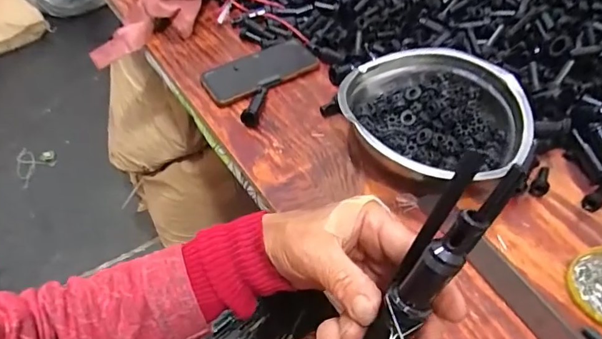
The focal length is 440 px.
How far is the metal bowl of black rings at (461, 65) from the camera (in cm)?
50.7
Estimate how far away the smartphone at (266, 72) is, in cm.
64.7
